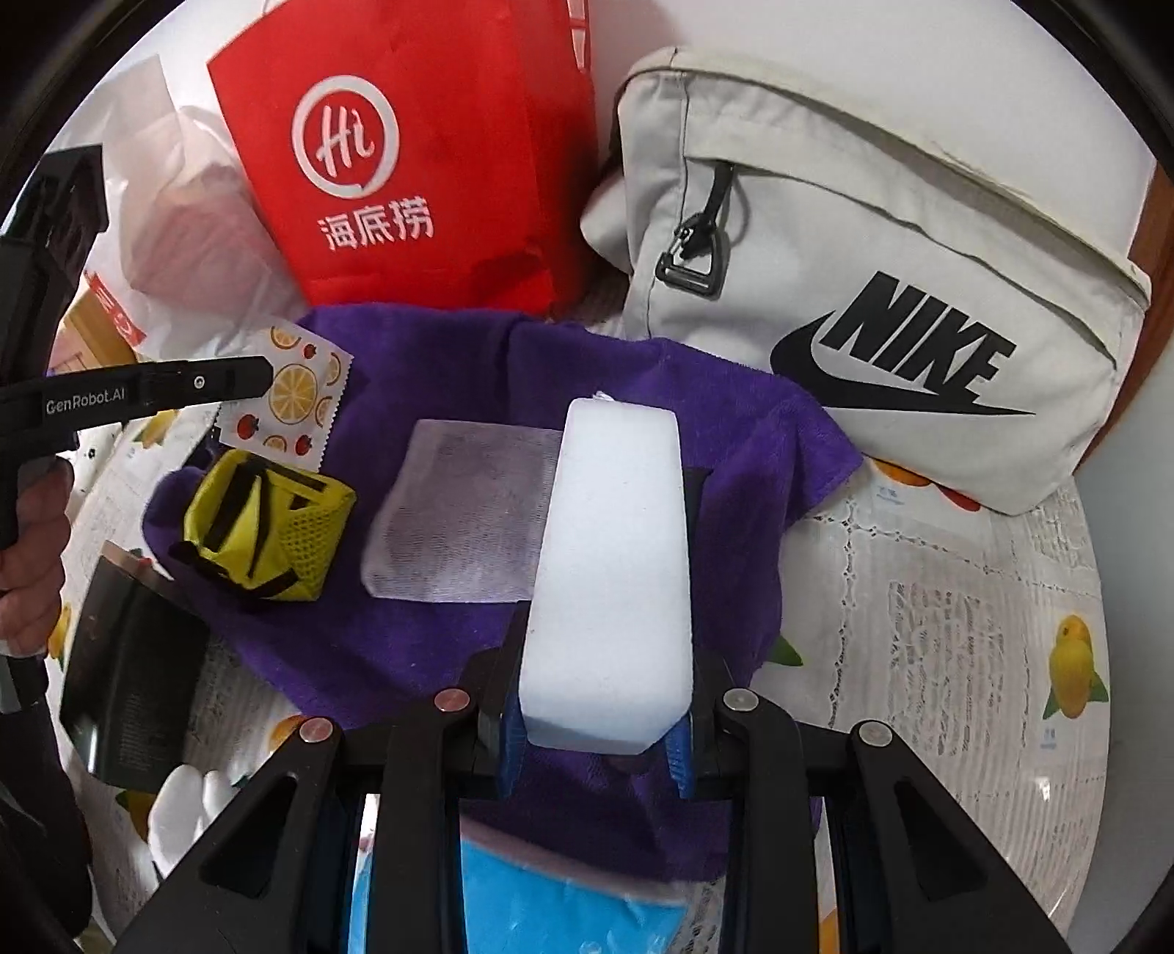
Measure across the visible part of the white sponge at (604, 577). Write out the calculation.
Actual size: about 3.2 cm
Opposite edges: (538, 569), (688, 587)
Size in pixels = sqrt((688 - 538)^2 + (587 - 569)^2) = 151 px
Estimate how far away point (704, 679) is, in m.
0.088
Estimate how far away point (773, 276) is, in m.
0.167
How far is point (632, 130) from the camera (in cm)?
16.4
